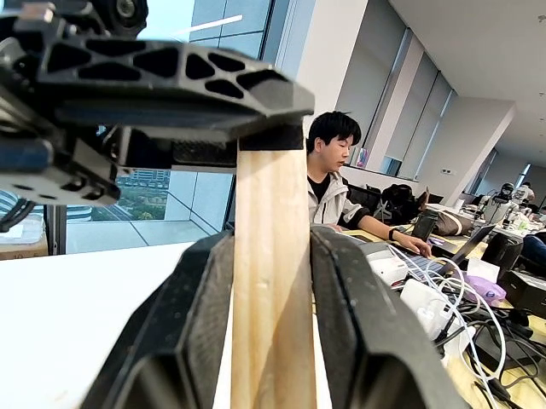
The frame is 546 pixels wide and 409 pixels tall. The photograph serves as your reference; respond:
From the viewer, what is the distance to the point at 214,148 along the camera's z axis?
125 millimetres

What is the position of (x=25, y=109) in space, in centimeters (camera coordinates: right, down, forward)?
(-6.9, -3.1, 7.1)

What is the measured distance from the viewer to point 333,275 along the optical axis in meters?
0.07

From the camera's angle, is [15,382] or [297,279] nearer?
[297,279]

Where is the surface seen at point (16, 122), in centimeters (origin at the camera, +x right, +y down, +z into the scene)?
(-7.1, -2.7, 7.1)

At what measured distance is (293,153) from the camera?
0.320ft

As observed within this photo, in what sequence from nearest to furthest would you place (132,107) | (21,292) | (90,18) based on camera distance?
1. (132,107)
2. (90,18)
3. (21,292)

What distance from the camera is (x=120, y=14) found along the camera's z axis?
11.7 centimetres

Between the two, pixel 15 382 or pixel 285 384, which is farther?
pixel 15 382

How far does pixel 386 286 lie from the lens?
0.06m

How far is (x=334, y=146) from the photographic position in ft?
3.55

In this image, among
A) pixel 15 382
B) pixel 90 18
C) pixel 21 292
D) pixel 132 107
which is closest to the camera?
pixel 132 107

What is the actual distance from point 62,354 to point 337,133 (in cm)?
104.8

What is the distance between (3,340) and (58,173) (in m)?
0.38

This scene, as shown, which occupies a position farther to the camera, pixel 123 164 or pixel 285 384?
pixel 123 164

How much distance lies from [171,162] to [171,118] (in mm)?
51

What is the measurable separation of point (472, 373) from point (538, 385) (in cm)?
15.3

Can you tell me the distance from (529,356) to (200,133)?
828mm

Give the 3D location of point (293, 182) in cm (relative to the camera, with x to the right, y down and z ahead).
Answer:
(0.7, -1.4, 9.6)

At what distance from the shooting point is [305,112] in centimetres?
9.6

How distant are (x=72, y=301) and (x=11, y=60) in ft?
1.41

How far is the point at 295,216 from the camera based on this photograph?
3.68 inches

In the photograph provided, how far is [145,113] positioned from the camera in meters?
0.08
